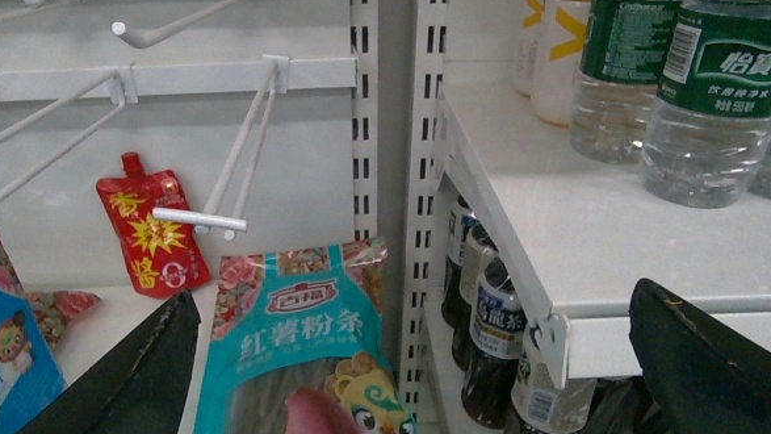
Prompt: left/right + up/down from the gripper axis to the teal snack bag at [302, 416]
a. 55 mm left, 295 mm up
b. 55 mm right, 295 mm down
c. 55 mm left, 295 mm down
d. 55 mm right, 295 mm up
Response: c.

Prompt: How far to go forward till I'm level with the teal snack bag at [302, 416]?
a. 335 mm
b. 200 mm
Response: b.

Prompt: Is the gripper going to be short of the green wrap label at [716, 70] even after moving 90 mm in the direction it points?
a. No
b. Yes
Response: b.

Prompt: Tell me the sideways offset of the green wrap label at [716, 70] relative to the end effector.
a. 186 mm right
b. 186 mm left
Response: a.

